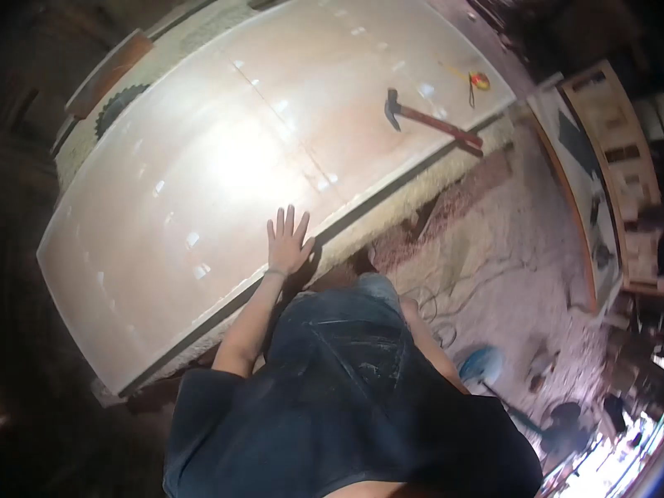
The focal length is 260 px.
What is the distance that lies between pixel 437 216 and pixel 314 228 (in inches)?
42.31

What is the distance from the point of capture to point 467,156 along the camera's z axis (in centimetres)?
76.6

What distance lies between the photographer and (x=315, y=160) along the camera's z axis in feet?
2.133

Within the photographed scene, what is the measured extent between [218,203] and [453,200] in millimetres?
1381

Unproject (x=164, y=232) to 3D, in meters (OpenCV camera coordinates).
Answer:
(-0.491, -0.052, 0.629)

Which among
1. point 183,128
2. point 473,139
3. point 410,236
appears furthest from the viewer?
point 410,236

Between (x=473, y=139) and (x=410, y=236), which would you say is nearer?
(x=473, y=139)

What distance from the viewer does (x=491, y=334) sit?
1.522 metres

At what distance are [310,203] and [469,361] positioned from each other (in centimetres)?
160.7

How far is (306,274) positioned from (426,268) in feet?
3.154

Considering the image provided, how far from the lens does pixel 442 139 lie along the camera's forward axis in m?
0.683

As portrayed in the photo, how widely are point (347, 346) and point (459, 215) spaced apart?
1422 mm

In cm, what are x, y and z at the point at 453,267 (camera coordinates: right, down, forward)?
(77.7, 11.5, 149.5)

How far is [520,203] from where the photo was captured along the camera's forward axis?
1509 mm

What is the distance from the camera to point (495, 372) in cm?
146.8

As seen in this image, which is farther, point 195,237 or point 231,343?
point 195,237

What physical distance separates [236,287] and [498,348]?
1.861 metres

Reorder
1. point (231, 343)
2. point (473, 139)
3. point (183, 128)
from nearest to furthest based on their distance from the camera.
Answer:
1. point (231, 343)
2. point (183, 128)
3. point (473, 139)

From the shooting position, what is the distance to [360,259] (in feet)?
4.667

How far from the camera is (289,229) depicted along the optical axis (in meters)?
0.646

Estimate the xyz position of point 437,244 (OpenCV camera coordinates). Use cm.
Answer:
(64.5, -3.0, 147.1)

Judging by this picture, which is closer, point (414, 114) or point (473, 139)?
point (414, 114)

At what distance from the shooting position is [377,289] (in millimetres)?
669
